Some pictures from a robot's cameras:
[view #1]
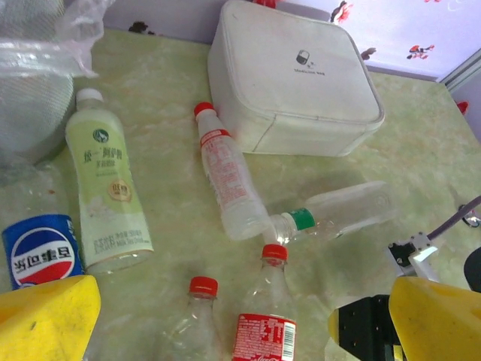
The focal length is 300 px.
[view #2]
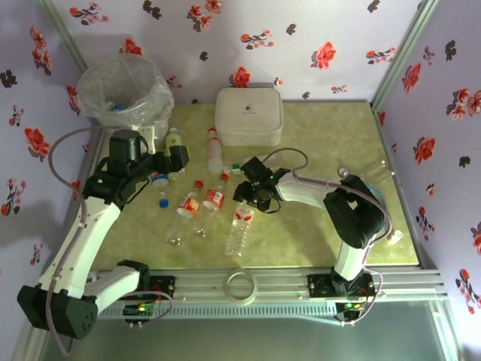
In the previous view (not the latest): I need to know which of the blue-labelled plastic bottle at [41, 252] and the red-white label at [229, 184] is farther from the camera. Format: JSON {"answer": "red-white label"}
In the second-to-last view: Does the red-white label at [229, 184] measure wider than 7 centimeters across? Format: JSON {"answer": false}
